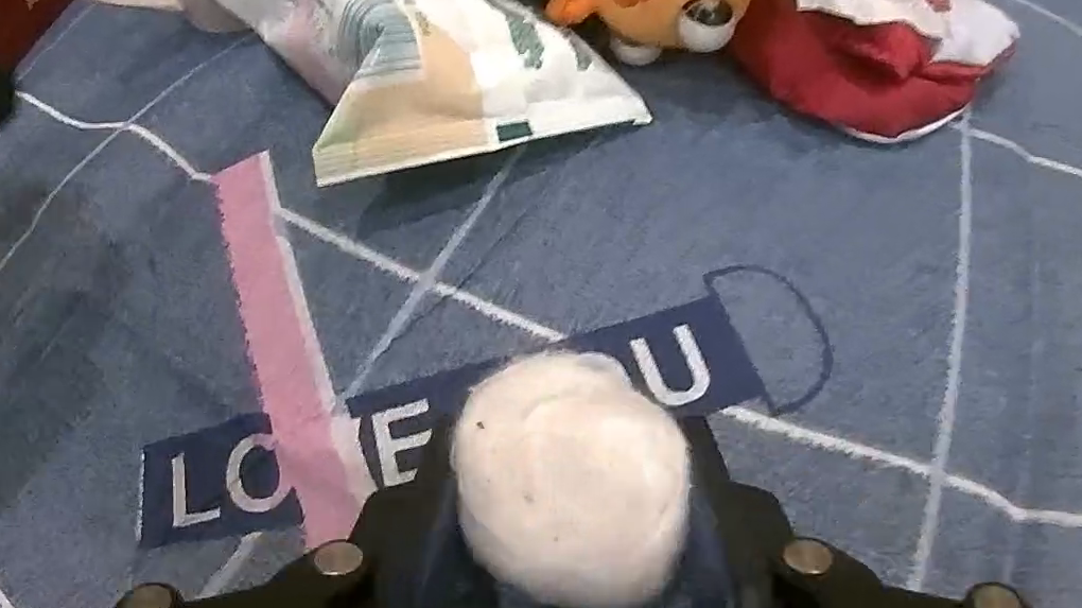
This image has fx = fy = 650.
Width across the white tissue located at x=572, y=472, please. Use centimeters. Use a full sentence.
The breadth of the white tissue located at x=572, y=472 is about 3.5 cm.

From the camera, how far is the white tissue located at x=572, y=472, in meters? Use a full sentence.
Seen from the camera, the white tissue located at x=572, y=472 lies at a depth of 0.091 m.

